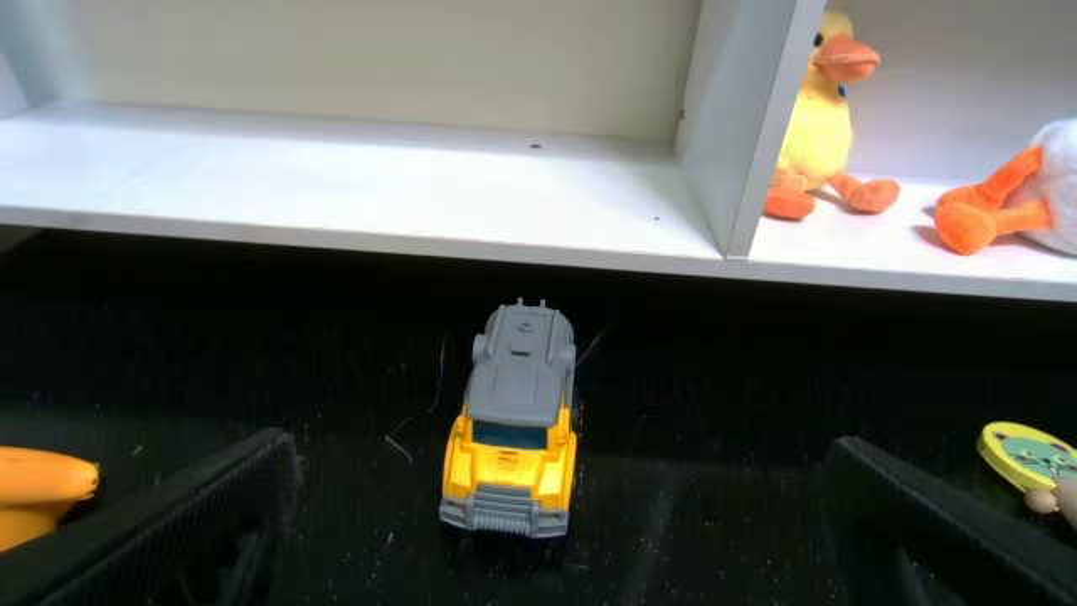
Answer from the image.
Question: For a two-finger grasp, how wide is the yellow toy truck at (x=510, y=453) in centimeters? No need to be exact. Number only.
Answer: 5

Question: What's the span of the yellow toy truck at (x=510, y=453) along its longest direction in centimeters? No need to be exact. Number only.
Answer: 11

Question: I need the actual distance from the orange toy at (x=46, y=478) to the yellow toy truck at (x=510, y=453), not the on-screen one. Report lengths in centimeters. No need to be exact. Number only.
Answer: 21

